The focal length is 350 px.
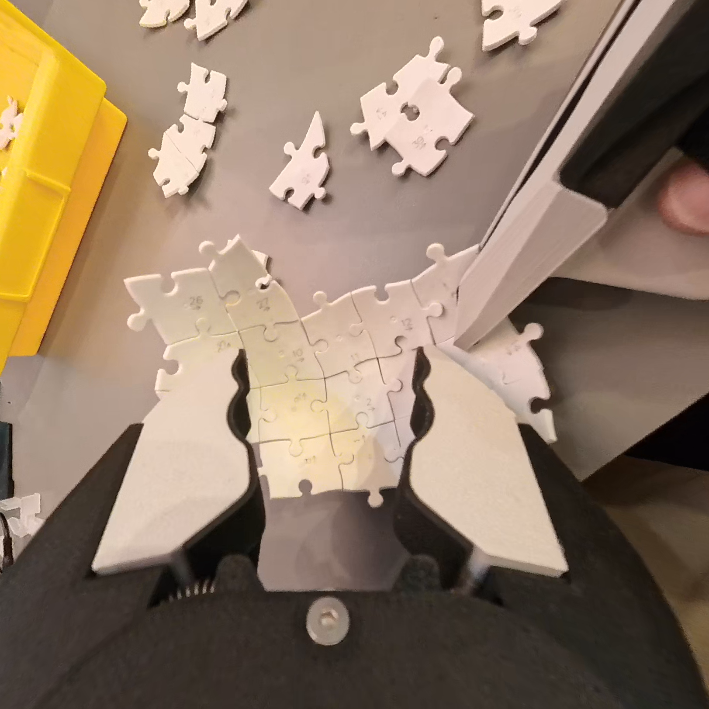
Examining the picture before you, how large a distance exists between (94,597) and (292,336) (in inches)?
4.24

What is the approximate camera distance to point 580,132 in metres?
0.077

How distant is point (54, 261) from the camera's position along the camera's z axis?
0.231 meters

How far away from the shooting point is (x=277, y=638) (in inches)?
1.73

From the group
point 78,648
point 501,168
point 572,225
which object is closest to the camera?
point 78,648

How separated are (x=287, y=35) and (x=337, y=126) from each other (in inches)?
2.40

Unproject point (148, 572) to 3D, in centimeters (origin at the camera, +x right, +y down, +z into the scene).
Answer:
(-3.5, 3.6, 5.4)

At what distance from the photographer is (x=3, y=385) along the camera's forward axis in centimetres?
29.3

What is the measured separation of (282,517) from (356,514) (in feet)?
0.133

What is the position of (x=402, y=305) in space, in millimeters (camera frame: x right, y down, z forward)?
(17, -18, 140)

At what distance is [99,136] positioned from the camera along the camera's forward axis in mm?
217

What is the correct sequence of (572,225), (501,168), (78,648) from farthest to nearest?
(501,168), (572,225), (78,648)

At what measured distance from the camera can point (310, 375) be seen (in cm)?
15.0

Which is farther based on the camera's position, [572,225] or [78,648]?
[572,225]

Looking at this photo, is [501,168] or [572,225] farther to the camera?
[501,168]

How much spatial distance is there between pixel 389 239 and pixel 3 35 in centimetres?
30.4

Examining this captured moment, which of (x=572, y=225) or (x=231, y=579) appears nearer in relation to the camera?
(x=231, y=579)

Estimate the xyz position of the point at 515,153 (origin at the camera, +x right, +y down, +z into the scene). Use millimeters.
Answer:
(59, -75, 143)

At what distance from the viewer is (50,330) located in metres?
0.253

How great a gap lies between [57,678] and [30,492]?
1.096ft

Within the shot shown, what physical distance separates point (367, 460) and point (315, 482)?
0.076 ft

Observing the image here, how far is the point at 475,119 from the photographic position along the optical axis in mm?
149

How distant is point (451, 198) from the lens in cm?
15.0
